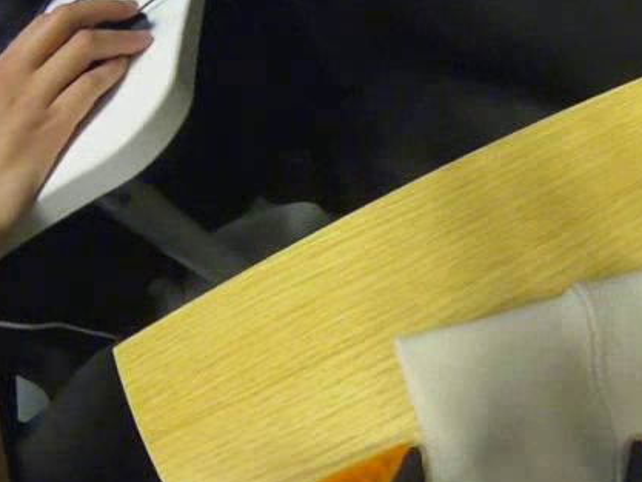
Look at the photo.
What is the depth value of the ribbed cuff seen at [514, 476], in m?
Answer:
0.13 m or so.
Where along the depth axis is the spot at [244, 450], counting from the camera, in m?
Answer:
That's 0.16 m.
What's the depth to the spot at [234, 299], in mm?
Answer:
I'd say 191 mm.
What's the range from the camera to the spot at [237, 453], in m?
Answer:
0.16 m or so.
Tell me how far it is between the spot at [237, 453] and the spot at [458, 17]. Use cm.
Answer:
~71 cm
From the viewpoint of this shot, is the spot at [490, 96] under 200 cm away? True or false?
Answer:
True.
